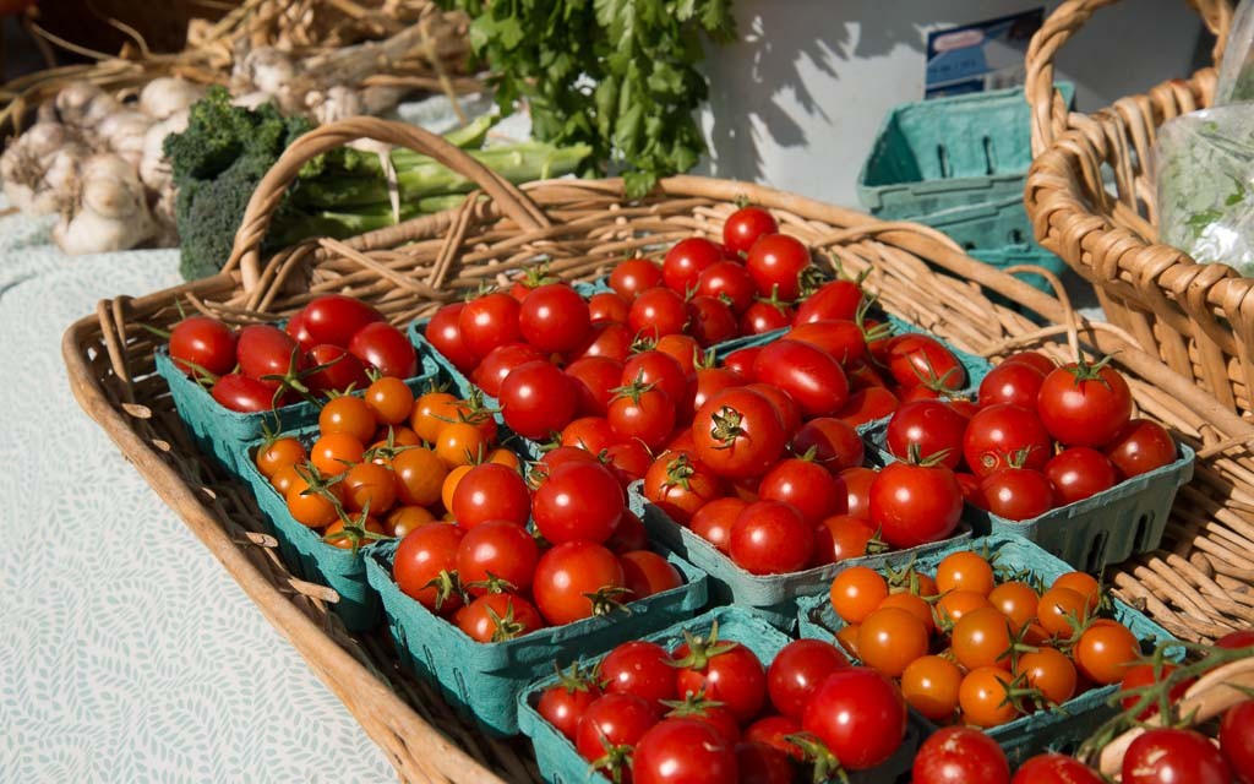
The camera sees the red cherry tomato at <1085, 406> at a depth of 74.8 centimetres.
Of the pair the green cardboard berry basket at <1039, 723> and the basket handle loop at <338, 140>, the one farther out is the basket handle loop.
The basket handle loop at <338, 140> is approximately 13.6 centimetres in width.
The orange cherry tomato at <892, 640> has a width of 2.5 centimetres.
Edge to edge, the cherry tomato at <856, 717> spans 3.2 centimetres.
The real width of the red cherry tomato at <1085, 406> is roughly 3.2 centimetres.
